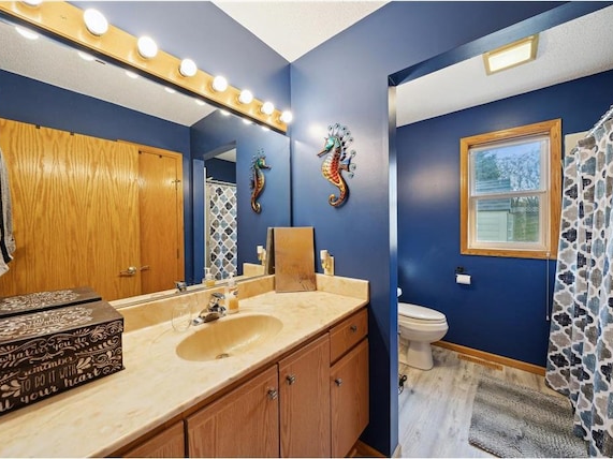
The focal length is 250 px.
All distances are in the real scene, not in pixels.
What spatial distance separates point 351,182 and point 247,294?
936mm

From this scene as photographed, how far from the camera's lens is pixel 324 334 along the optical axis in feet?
3.67

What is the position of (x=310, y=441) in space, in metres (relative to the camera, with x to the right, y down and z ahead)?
(0.02, 0.87, 1.02)

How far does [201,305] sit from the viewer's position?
1279 mm

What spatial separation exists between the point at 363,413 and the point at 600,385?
126 centimetres

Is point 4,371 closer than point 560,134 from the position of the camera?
Yes

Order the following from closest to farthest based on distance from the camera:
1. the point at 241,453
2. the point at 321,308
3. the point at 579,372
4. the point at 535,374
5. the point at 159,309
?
the point at 241,453
the point at 159,309
the point at 321,308
the point at 579,372
the point at 535,374

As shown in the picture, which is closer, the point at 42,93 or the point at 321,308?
the point at 42,93

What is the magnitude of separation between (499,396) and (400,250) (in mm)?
1515

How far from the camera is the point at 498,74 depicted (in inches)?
78.5

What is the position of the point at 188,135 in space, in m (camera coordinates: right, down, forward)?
(-0.62, -0.49, 1.27)

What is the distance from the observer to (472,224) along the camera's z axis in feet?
8.52

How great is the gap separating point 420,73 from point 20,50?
1702 millimetres

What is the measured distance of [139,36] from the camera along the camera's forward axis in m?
1.06

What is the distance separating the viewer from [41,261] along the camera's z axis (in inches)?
34.3

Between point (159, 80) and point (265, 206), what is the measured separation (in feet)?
2.86

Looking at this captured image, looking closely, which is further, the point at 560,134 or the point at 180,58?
the point at 560,134

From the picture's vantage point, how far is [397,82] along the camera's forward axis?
1.43 m

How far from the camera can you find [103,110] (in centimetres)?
100

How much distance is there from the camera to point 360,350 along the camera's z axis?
54.1 inches

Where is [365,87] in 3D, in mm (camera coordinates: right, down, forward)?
(341, -829, 1456)

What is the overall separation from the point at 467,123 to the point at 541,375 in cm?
240

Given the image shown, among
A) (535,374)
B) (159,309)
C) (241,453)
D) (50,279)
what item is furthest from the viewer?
(535,374)
